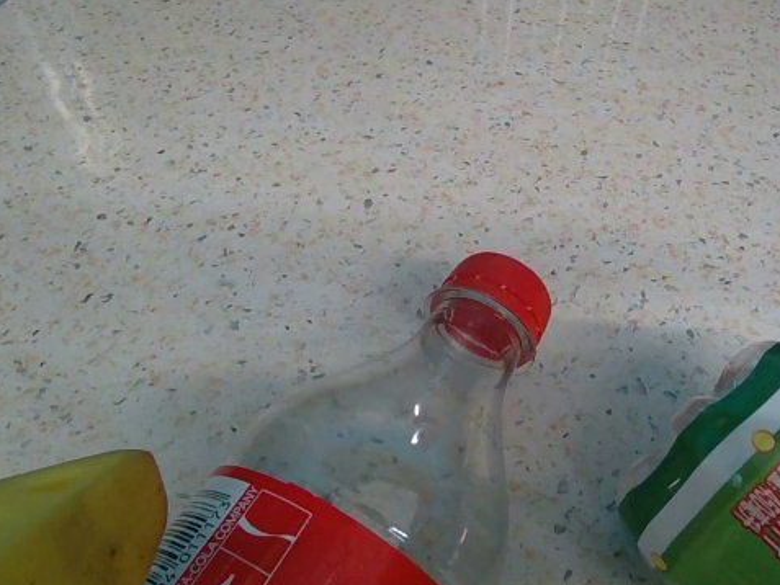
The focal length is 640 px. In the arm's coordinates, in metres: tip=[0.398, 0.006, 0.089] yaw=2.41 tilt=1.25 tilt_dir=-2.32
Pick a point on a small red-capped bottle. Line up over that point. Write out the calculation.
Small red-capped bottle: at (354, 535)
Where the gripper would land: (466, 564)
Gap right in the picture ≈ -0.019 m
Gap up in the picture ≈ -0.002 m
Picture right, in the arm's axes = (cos(yaw), sin(yaw)) = (cos(2.41), sin(2.41)) = (-0.744, 0.668)
Picture up, in the arm's axes = (-sin(yaw), cos(yaw)) = (-0.668, -0.744)
Move = gap right × picture right + gap up × picture up = -0.019 × (-0.744, 0.668) + (-0.002) × (-0.668, -0.744) = (0.015, -0.011) m
Target = tip + move = (0.398, 0.006) + (0.015, -0.011) = (0.413, -0.005) m
Length of the move = √(0.015² + (-0.011)²) = 0.019 m
Already lined up (within 0.02 m)? 0.019 < 0.02, so yes
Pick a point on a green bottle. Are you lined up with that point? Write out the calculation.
Green bottle: at (705, 504)
Where the gripper would land: (466, 564)
Gap right in the picture ≈ 0.046 m
Gap up in the picture ≈ 0.010 m
Picture right, in the arm's axes = (cos(yaw), sin(yaw)) = (cos(2.41), sin(2.41)) = (-0.744, 0.668)
Picture up, in the arm's axes = (-sin(yaw), cos(yaw)) = (-0.668, -0.744)
Move = gap right × picture right + gap up × picture up = 0.046 × (-0.744, 0.668) + 0.010 × (-0.668, -0.744) = (-0.041, 0.023) m
Target = tip + move = (0.398, 0.006) + (-0.041, 0.023) = (0.357, 0.029) m
Length of the move = √((-0.041)² + 0.023²) = 0.047 m
Lined up (within 0.02 m)? 0.047 ≥ 0.02, so no
